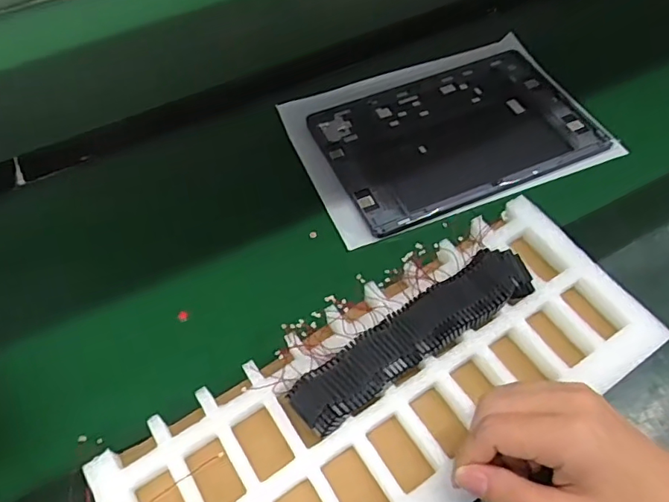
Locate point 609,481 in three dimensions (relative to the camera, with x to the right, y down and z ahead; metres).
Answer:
(0.143, 0.120, 0.275)

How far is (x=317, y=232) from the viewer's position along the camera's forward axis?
467mm

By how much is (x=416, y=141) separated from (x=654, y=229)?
0.221 metres

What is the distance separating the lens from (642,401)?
36.7 centimetres

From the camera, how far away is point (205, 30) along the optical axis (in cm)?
70.9

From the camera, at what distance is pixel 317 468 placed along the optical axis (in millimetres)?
331

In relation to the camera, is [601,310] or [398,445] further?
[601,310]

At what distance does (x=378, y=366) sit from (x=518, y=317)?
112 mm

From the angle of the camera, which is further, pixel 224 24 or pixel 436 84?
pixel 224 24

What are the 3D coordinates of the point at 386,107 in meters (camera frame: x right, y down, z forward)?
(0.054, -0.148, 0.545)

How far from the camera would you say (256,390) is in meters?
0.351

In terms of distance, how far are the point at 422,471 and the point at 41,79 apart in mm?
697

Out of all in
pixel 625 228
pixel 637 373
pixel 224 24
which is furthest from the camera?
pixel 224 24

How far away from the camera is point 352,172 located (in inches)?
19.74

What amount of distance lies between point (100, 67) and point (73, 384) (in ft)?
1.586

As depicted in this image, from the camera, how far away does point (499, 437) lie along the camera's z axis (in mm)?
289

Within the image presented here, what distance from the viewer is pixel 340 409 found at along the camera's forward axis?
32.9 centimetres

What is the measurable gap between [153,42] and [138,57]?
0.100 feet

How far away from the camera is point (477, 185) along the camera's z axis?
486 mm

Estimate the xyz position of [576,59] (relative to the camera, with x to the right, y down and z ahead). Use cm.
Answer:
(43.1, -34.2, 93.9)

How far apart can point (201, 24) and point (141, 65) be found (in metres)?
0.101

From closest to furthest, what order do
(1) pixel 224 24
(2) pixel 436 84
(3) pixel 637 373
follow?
(3) pixel 637 373 < (2) pixel 436 84 < (1) pixel 224 24

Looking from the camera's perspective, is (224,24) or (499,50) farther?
(224,24)
